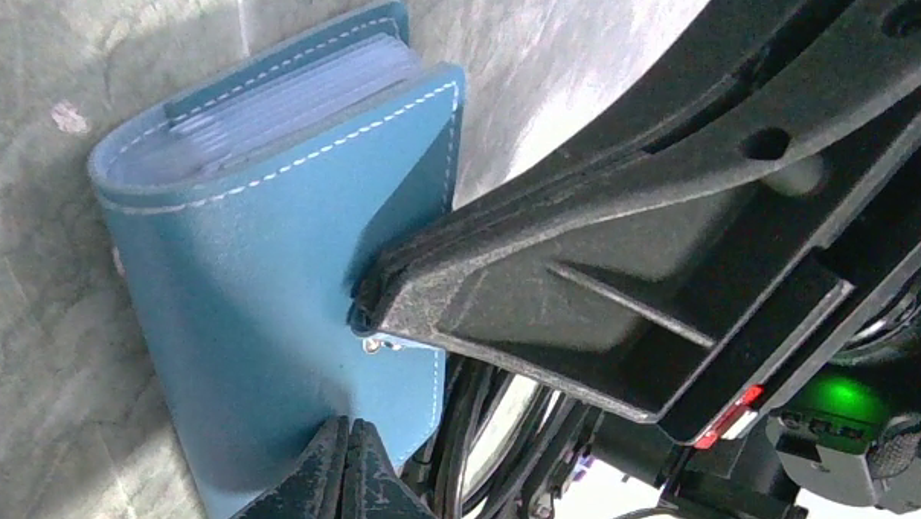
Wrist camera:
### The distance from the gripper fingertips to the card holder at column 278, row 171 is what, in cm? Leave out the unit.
6.7

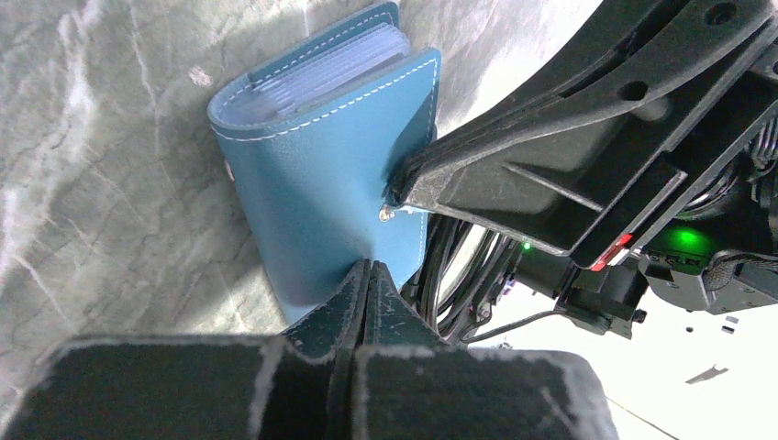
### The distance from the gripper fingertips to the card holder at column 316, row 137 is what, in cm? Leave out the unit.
6.3

